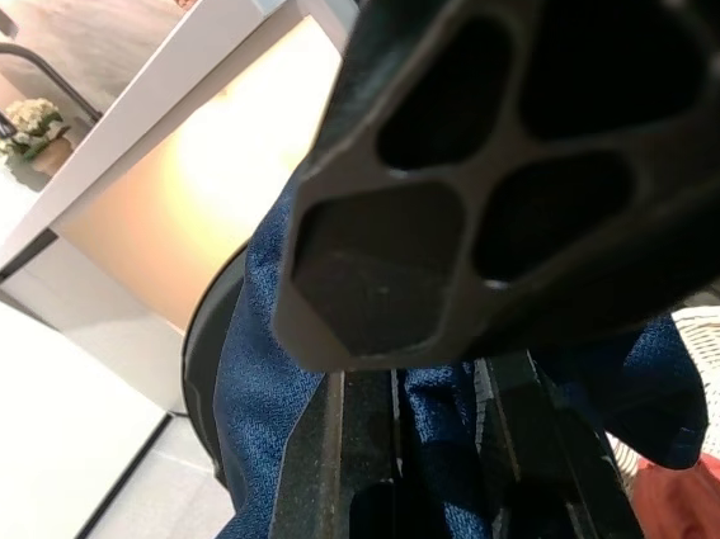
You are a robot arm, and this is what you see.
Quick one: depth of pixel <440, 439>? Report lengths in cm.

Around 8 cm.

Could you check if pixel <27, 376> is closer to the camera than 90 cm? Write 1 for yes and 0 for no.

0

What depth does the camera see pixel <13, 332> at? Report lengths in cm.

Maybe 145 cm.

